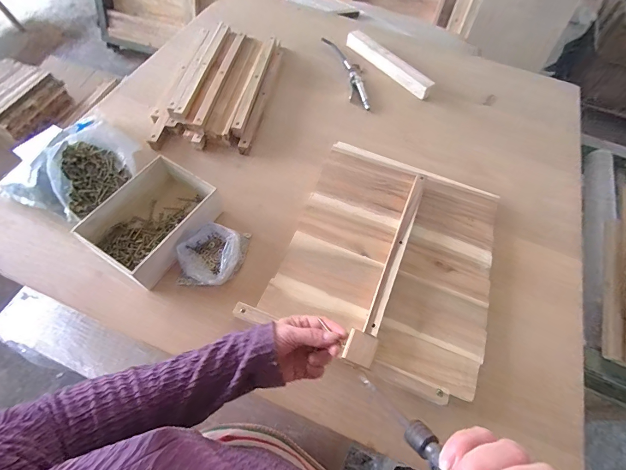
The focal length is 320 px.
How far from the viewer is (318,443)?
0.519 m

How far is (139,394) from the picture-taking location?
1.096ft

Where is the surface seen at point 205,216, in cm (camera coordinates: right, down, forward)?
(-18.6, -3.2, 55.8)

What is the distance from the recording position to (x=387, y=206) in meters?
0.635

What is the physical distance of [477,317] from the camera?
1.735 feet

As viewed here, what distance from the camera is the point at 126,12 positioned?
1.958 m

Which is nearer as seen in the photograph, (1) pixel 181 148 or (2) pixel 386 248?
(2) pixel 386 248

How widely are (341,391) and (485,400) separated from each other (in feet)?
0.695

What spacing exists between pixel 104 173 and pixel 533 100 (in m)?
0.988

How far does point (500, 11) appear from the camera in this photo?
1402 mm

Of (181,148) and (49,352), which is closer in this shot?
(49,352)

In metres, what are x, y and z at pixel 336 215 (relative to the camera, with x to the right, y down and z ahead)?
(0.044, -0.036, 0.612)

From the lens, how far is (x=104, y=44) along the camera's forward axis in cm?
225.6

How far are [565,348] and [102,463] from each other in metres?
0.616

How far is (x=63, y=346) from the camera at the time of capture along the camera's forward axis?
0.556 metres

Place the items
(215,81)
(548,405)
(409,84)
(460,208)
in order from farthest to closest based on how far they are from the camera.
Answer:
(409,84) → (215,81) → (460,208) → (548,405)

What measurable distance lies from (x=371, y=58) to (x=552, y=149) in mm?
484

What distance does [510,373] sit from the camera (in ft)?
1.621

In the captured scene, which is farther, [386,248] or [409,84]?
[409,84]

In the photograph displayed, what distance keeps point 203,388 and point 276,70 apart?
28.75 inches

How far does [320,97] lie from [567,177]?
57.5cm

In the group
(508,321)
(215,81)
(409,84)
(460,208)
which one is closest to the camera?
(508,321)

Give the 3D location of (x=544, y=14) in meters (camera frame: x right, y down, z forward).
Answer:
(0.958, -0.913, 1.343)
